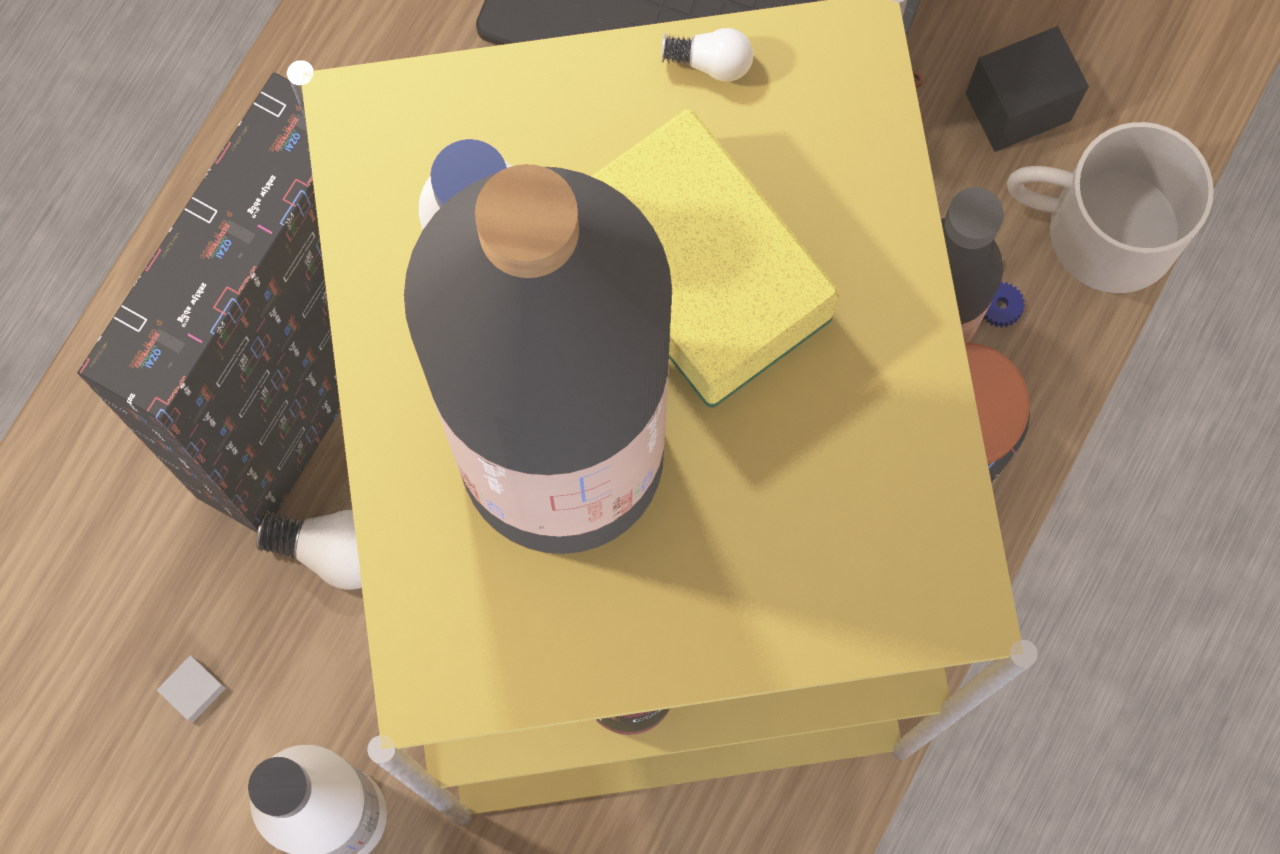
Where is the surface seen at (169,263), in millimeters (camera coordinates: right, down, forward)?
(-238, -83, 1096)

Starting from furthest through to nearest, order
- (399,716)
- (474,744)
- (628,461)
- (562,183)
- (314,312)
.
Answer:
(314,312) > (474,744) > (399,716) > (628,461) > (562,183)

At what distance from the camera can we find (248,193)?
1105 millimetres

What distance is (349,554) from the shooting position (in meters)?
1.321

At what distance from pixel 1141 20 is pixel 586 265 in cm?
89.8

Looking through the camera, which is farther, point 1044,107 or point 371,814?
point 1044,107

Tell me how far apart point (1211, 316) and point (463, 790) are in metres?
1.144

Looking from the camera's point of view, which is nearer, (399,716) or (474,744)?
(399,716)

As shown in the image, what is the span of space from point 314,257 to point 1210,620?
1.218 metres

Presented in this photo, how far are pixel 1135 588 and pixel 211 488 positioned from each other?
1.131 m

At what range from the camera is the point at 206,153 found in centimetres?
143.3

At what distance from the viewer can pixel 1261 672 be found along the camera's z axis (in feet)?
6.878

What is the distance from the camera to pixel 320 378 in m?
1.308

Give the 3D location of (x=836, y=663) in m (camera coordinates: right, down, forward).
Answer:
(0.083, 0.100, 0.915)

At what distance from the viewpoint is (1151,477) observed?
214.2 centimetres

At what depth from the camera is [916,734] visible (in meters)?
1.226

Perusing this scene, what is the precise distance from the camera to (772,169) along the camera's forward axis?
3.173ft
